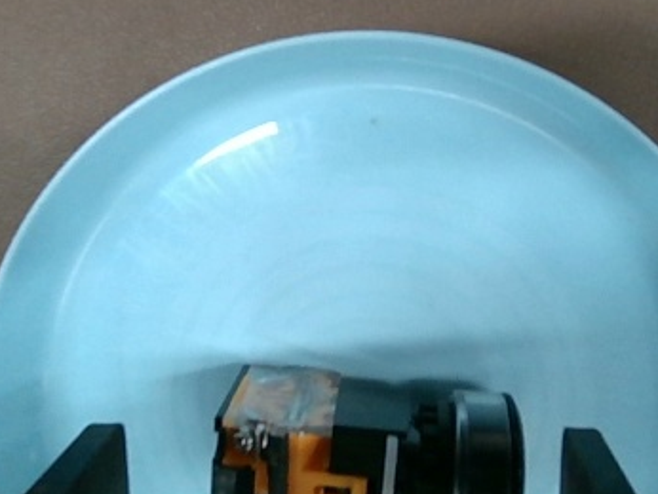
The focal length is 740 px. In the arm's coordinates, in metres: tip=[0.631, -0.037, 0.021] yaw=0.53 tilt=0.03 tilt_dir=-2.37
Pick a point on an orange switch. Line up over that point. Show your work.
Orange switch: pixel (366, 483)
Where the gripper would land: (343, 469)
Error right in the image ≈ 0.005 m
Error up in the image ≈ 0.001 m
Image right, in the arm's axes = (cos(yaw), sin(yaw)) = (cos(0.53), sin(0.53)) = (0.863, 0.506)
Image up, in the arm's axes = (-sin(yaw), cos(yaw)) = (-0.506, 0.863)
Move = error right × image right + error up × image up = 0.005 × (0.863, 0.506) + 0.001 × (-0.506, 0.863) = (0.004, 0.003) m
Target = tip + move = (0.631, -0.037) + (0.004, 0.003) = (0.635, -0.034) m
Distance to move = √(0.004² + 0.003²) = 0.005 m
Lined up before the move (within 0.02 m)? 0.005 < 0.02, so yes
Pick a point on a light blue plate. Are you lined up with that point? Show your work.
Light blue plate: pixel (347, 183)
Where the gripper would land: (343, 469)
Error right in the image ≈ 0.001 m
Error up in the image ≈ 0.062 m
Image right, in the arm's axes = (cos(yaw), sin(yaw)) = (cos(0.53), sin(0.53)) = (0.863, 0.506)
Image up, in the arm's axes = (-sin(yaw), cos(yaw)) = (-0.506, 0.863)
Move = error right × image right + error up × image up = 0.001 × (0.863, 0.506) + 0.062 × (-0.506, 0.863) = (-0.031, 0.054) m
Target = tip + move = (0.631, -0.037) + (-0.031, 0.054) = (0.600, 0.017) m
Distance to move = √((-0.031)² + 0.054²) = 0.062 m
Lined up (within 0.02 m)? 0.062 ≥ 0.02, so no
